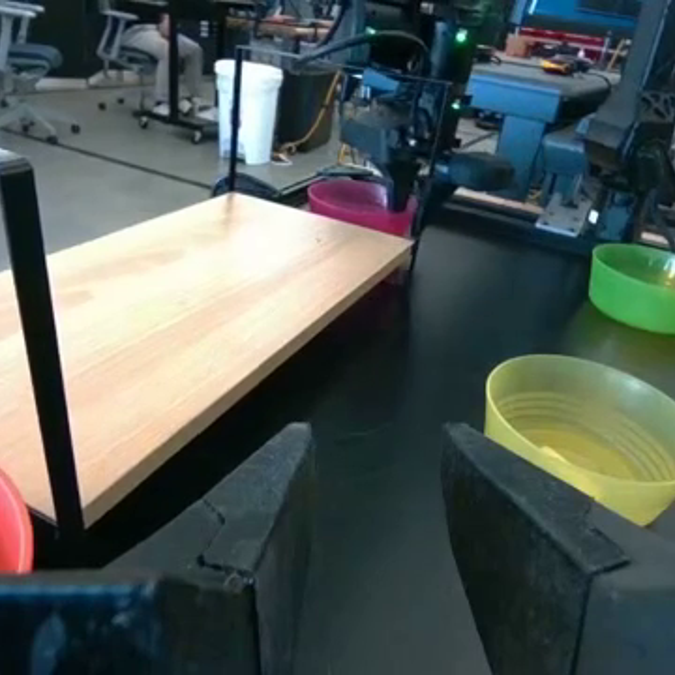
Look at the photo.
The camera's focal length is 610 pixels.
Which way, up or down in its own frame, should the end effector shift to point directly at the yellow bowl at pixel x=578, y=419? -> down
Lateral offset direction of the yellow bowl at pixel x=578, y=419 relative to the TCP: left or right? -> right
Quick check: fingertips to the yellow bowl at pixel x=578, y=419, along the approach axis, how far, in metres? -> 0.25
